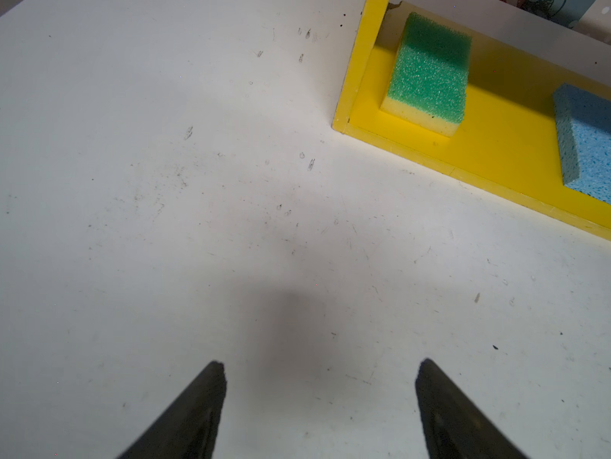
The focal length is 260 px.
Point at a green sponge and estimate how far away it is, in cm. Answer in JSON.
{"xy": [426, 93], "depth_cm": 21.7}
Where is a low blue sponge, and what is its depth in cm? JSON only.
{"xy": [604, 166], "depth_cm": 22.9}
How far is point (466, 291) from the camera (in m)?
0.192
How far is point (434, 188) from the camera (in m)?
0.222
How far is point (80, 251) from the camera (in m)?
0.160
